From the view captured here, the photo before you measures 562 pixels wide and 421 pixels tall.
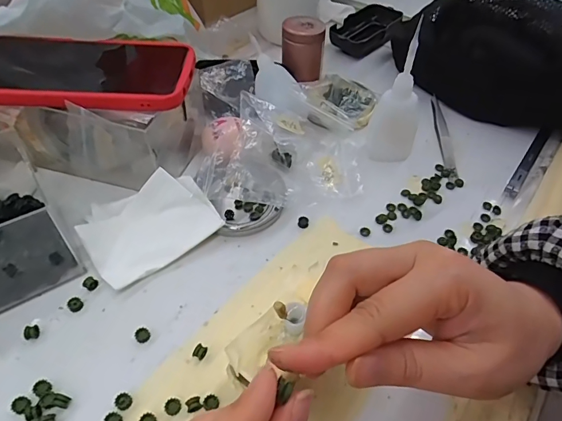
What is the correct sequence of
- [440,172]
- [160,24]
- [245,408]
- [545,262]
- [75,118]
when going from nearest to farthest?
1. [245,408]
2. [545,262]
3. [75,118]
4. [440,172]
5. [160,24]

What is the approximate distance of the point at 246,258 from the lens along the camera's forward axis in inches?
12.21

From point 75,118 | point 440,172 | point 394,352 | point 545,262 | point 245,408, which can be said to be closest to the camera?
point 245,408

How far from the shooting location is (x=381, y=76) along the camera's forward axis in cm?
52.1

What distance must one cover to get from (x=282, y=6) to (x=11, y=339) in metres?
0.44

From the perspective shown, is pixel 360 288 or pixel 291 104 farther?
pixel 291 104

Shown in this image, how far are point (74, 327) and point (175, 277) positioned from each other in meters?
0.07

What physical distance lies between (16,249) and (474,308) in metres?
0.28

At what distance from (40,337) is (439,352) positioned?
0.793ft

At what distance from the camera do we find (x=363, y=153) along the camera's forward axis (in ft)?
1.26

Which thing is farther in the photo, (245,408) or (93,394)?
(93,394)

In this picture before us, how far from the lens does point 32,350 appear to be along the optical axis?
0.878 feet

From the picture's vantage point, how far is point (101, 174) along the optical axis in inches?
14.14

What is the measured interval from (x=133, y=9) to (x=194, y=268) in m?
0.26

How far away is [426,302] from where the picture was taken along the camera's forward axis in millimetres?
164

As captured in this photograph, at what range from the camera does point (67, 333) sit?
27.4 centimetres

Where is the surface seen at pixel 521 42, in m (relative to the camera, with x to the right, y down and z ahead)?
(0.232, -0.163, 0.384)

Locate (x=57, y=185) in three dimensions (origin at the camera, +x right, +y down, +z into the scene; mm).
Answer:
(-186, -21, 362)

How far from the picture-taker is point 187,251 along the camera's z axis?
1.018 feet

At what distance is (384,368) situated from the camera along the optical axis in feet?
0.53

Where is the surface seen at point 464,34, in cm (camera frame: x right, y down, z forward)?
(18.2, -17.5, 39.8)

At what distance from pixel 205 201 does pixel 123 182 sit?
0.08 m

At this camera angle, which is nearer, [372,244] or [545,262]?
[545,262]
